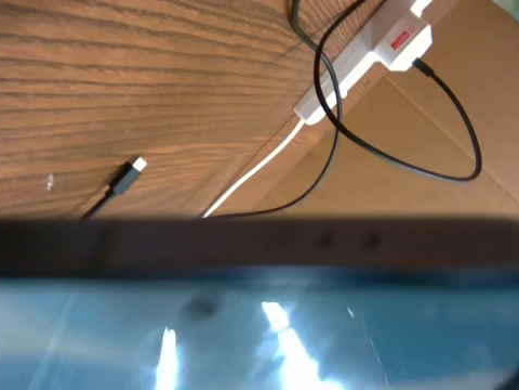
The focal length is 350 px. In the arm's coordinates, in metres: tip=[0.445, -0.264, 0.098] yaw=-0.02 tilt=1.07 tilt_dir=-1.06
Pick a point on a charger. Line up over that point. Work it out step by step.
Charger: at (131, 171)
Where the gripper would land: (8, 67)
Offset right in the image ≈ 0.009 m
Offset up in the image ≈ -0.116 m
Image right, in the arm's axes = (cos(yaw), sin(yaw)) = (cos(-0.02), sin(-0.02)) = (1.000, -0.020)
Image up, in the arm's axes = (-sin(yaw), cos(yaw)) = (0.020, 1.000)
Move = offset right × image right + offset up × image up = 0.009 × (1.000, -0.020) + (-0.116) × (0.020, 1.000) = (0.007, -0.116) m
Target = tip + move = (0.445, -0.264) + (0.007, -0.116) = (0.452, -0.380) m
Distance to move = √(0.007² + (-0.116)²) = 0.116 m
Lined up before moving (within 0.02 m)? 0.116 ≥ 0.02, so no
